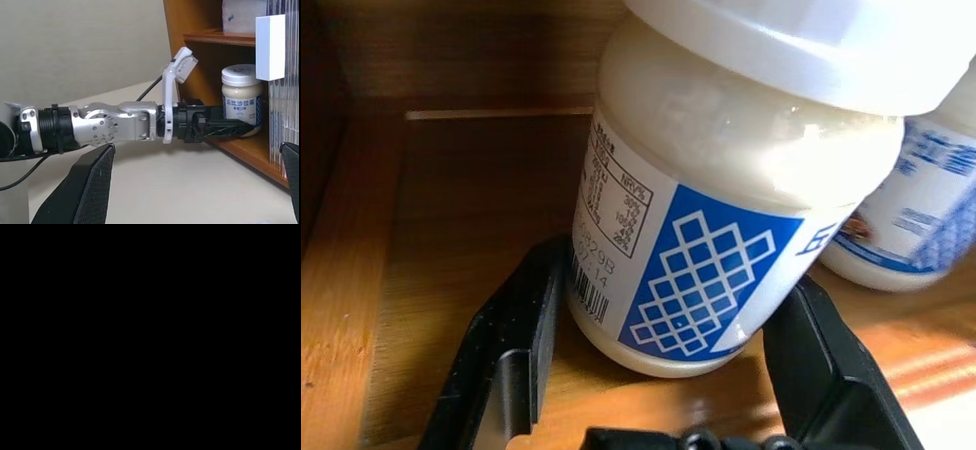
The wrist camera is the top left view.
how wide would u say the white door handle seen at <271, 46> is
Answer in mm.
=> 27 millimetres
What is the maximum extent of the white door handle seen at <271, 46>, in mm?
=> 57 millimetres
